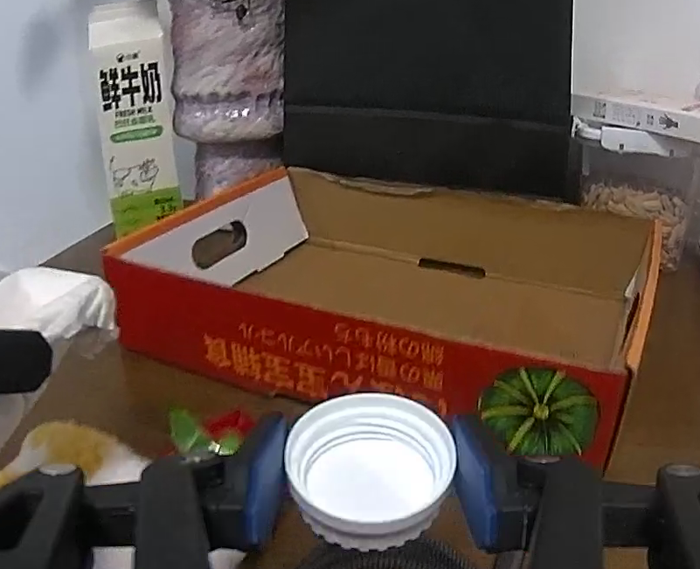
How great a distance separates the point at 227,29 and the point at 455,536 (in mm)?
468

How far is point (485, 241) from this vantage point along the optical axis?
0.521 metres

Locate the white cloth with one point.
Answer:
(38,309)

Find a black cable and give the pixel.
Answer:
[370,567]

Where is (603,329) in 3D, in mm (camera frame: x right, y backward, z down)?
(182, -441, 33)

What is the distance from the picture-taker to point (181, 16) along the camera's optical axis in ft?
1.829

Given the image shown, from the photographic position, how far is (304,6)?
0.537 m

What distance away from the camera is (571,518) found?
0.076 meters

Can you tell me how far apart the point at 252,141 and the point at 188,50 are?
0.107 metres

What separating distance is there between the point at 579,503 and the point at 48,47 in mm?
889

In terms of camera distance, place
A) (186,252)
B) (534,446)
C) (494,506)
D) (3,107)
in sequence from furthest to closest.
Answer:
(3,107) > (186,252) > (534,446) > (494,506)

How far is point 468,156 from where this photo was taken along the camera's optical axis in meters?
0.536

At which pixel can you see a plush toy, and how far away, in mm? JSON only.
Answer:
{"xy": [81, 449], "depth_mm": 250}

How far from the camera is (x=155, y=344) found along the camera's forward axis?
0.414 meters

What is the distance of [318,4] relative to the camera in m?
0.533

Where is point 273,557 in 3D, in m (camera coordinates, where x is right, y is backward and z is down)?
(-0.034, -0.269, 0.121)

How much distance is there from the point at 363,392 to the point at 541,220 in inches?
9.09

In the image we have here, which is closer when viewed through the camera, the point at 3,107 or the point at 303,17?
the point at 303,17

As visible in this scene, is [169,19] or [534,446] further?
[169,19]

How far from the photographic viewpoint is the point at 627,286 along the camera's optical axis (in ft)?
1.554

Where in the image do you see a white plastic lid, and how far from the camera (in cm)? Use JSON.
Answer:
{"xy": [370, 462], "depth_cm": 13.0}
